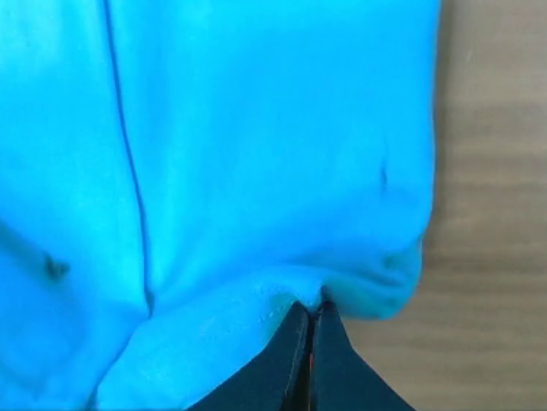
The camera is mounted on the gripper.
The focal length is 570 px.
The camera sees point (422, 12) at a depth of 15 cm.
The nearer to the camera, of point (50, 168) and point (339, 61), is point (339, 61).
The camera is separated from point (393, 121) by 16 cm.
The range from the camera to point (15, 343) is 20 cm.
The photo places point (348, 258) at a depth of 17 cm.
